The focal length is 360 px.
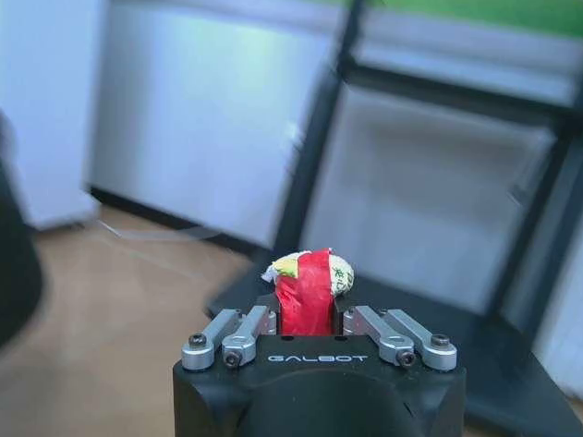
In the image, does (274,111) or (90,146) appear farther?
(90,146)

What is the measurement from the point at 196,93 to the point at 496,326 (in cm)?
105.0

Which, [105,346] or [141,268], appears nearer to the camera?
[105,346]

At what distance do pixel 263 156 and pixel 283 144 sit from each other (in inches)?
2.80

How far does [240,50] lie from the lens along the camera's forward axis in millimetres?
1048

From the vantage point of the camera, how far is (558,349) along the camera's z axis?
79.6 cm

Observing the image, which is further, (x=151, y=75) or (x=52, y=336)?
(x=151, y=75)

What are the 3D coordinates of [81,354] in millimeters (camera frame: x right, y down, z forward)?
(-358, 232, 607)

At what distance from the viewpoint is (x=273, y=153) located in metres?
1.076

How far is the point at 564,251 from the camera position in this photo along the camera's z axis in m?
0.660

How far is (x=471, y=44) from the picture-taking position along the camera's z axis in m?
0.878

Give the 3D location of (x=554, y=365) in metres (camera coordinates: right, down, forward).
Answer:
(0.586, 0.327, 0.802)

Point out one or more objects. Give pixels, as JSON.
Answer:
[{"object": "red-and-white crumpled wrapper", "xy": [310, 284]}]

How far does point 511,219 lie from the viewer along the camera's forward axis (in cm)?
92.0

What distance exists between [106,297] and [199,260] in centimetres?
31.4

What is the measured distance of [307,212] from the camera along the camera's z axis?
3.056 ft

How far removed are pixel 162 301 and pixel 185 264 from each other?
20.5 centimetres

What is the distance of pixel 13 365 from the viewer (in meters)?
0.556
